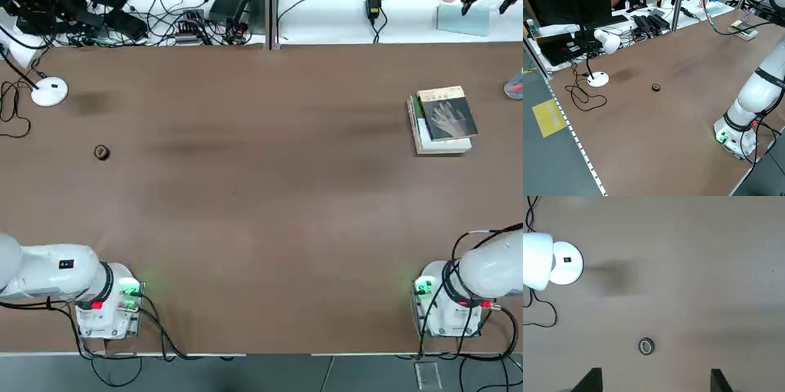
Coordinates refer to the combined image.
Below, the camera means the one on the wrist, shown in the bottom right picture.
Tell me the sideways distance I'd have to cover to line up with the white lamp at 538,261. (Unit: mm)
Answer:
223 millimetres left
How far do you have to raise or lower the gripper, in its own frame, to point straight at the white lamp at 538,261? (Unit: mm)
Answer:
118 millimetres up
Robot, how far forward along the approach axis is the white lamp at 538,261 from your fingertips? (Unit: mm)
Answer:
180 millimetres
